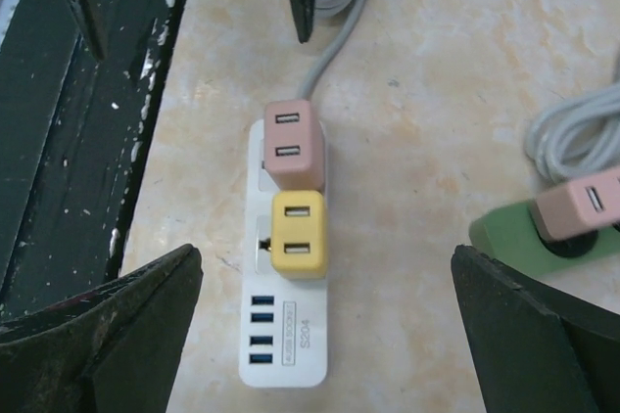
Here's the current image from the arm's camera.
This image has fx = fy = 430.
[request] What's the minimum gripper opening that fits around the yellow plug in cm?
[reply] ~2.6 cm
[request] How long would the yellow plug be if I held it up to a ruler in cm?
[reply] ~4.3 cm
